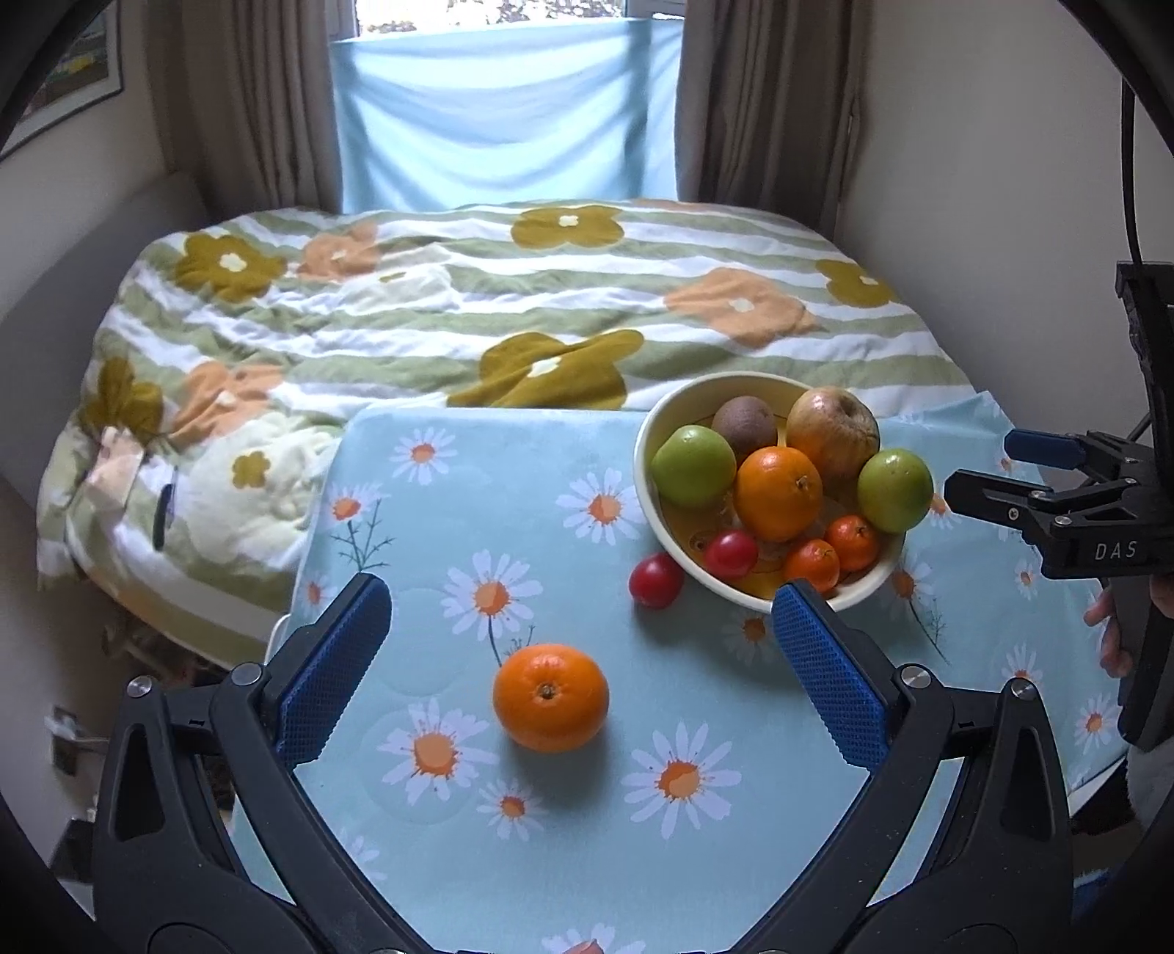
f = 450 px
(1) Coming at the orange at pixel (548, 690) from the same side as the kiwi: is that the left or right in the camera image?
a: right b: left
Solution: a: right
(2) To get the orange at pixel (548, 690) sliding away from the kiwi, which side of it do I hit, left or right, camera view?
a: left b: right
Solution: b: right
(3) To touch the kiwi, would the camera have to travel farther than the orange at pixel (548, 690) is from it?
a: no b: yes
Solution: b: yes
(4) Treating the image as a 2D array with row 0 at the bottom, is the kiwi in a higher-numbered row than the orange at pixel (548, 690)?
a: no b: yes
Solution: b: yes
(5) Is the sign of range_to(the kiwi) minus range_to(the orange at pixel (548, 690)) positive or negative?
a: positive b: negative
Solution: a: positive
